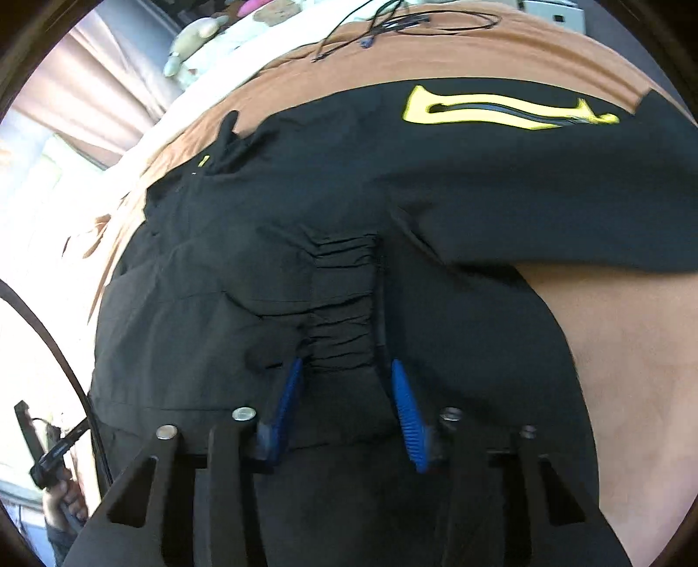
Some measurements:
Give me the depth of pixel (x=398, y=475).
About 0.090m

What is the distance between the camera and pixel (x=364, y=169)?
About 0.155m

Which is the more faraway one, pixel (x=441, y=182) or pixel (x=349, y=473)?
Pixel (x=441, y=182)

depth from camera for pixel (x=494, y=301)
About 0.112m

Find which of pixel (x=470, y=315) and pixel (x=250, y=313) lies farther from the camera.
Pixel (x=250, y=313)

Please give distance of pixel (x=494, y=301) from pixel (x=364, y=169).
About 0.105m

